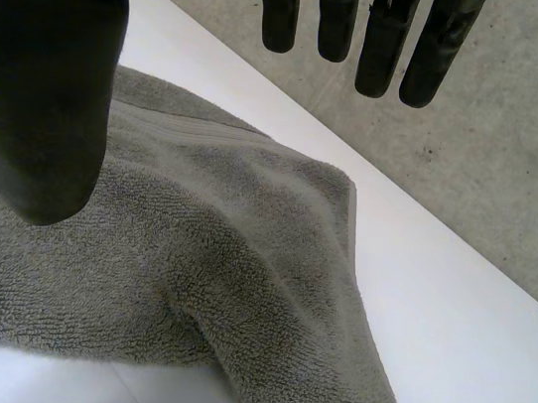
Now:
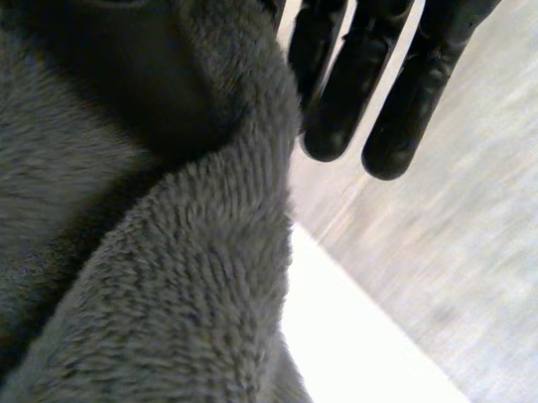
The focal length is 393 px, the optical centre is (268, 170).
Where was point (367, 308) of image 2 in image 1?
[358, 159]
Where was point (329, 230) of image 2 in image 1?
[320, 98]
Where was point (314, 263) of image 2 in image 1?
[309, 126]
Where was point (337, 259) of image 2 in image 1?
[329, 123]
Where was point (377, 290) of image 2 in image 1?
[366, 145]
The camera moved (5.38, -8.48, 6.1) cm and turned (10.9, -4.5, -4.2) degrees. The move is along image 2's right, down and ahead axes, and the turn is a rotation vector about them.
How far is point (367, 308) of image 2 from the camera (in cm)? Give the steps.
In image 1: (358, 159)
Lens distortion: small
Without the rotation = (358, 159) rotated by (-10.9, 4.5, 4.2) degrees = (391, 243)
Disparity in y = 243 - 308 = -65 px
Pixels from centre = 243 - 170 = 73 px
Depth = (focal length * move down - pixels from centre * move ahead) / disparity = (393 * (-8.48) - 73 * 6.1) / (-65) = (-3332.64 - 445.3) / (-65) = -3777.94 / (-65) = 58.1 cm
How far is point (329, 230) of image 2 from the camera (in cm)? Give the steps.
In image 1: (320, 98)
Lens distortion: small
Without the rotation = (320, 98) rotated by (-10.9, 4.5, 4.2) degrees = (353, 178)
Disparity in y = 178 - 230 = -52 px
Pixels from centre = 178 - 170 = 8 px
Depth = (focal length * move down - pixels from centre * move ahead) / disparity = (393 * (-8.48) - 8 * 6.1) / (-52) = (-3332.64 - 48.8) / (-52) = -3381.44 / (-52) = 65.0 cm
